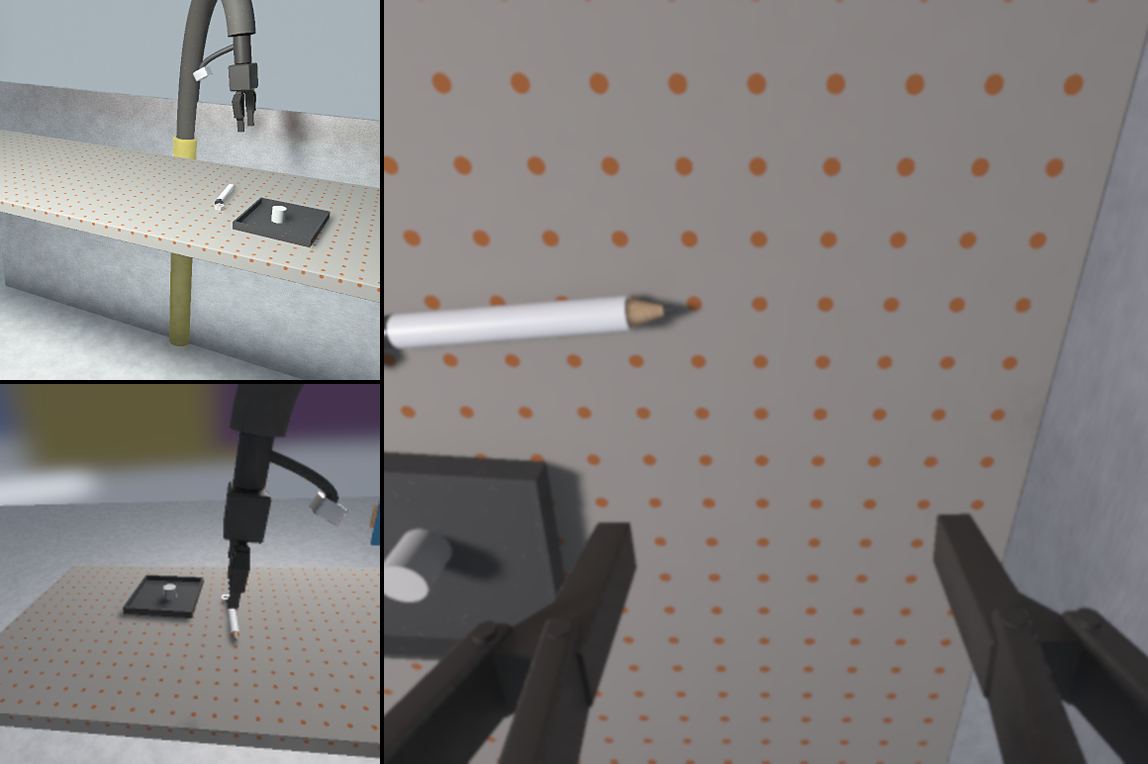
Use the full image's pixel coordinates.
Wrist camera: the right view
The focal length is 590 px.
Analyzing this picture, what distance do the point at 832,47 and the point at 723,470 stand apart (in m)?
0.21

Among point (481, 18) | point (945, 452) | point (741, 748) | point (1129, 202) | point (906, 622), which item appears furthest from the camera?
point (1129, 202)

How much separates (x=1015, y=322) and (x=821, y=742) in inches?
14.63

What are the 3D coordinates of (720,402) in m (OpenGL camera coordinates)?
(-0.024, -0.010, -0.308)

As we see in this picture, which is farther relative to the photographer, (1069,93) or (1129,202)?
(1129,202)

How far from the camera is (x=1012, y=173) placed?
0.809 feet

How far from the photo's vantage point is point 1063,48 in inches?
8.80

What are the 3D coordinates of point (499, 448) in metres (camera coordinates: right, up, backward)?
(-0.145, -0.036, -0.326)

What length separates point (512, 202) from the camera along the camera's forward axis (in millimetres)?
259

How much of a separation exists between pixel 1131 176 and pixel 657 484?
0.48m

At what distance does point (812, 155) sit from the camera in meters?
0.24

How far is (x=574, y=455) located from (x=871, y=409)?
0.538ft

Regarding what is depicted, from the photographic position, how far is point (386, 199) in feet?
0.85

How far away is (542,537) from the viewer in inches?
13.24

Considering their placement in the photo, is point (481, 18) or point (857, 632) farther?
point (857, 632)

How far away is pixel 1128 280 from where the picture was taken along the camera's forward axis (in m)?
0.51

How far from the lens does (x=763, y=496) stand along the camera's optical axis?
1.113ft
